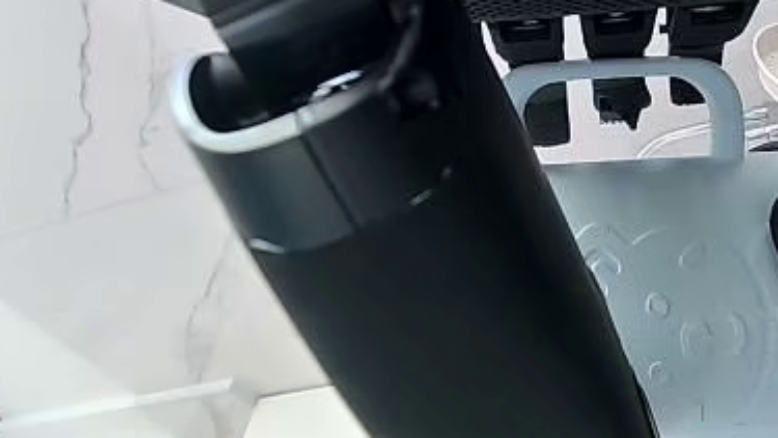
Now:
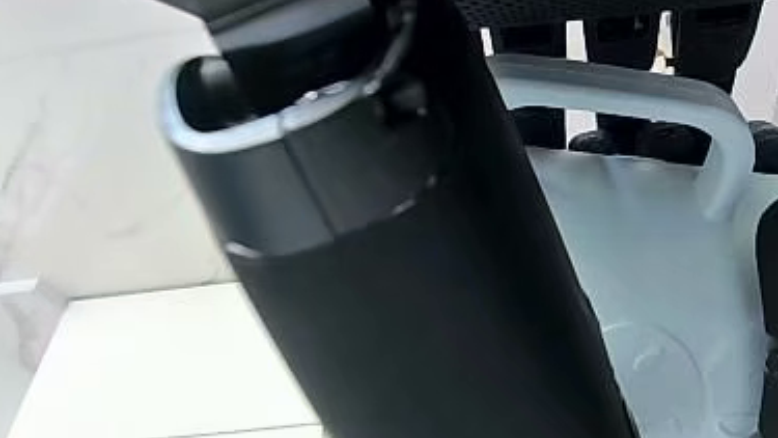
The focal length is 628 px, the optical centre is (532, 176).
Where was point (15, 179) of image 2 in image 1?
[214, 285]
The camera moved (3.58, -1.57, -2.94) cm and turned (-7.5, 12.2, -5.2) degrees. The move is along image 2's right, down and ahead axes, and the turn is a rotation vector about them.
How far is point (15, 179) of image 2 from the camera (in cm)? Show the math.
Match in image 1: (214, 285)
Lens distortion: small
Corrected for the turn = (214, 285) rotated by (7.5, -12.2, 5.2) degrees = (22, 172)
Shift in x = 22 - 15 = 7 px, too small to triangulate
Depth ≈ 120.4 cm
